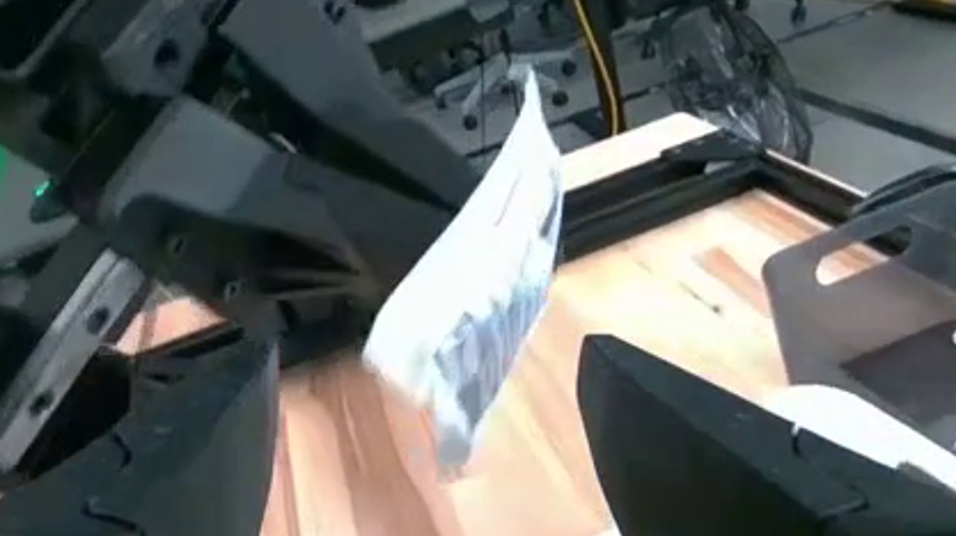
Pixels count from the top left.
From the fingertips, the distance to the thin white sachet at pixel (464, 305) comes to 0.9 centimeters.
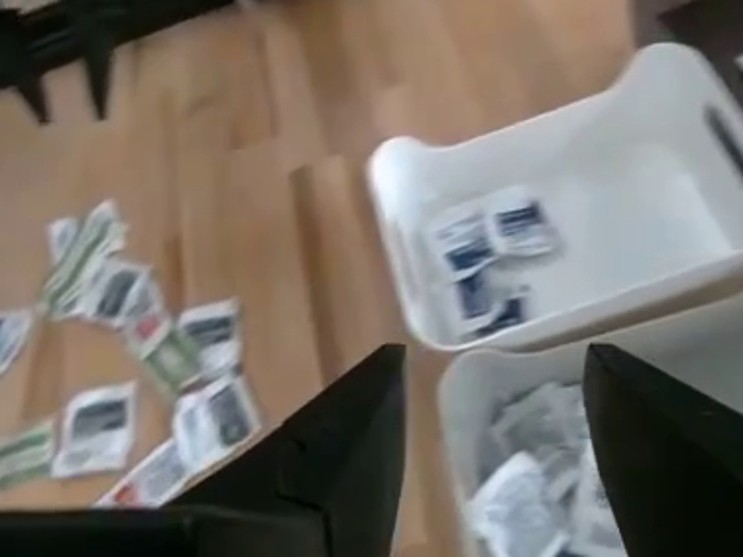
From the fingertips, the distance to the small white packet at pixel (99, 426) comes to 39.3 centimeters.
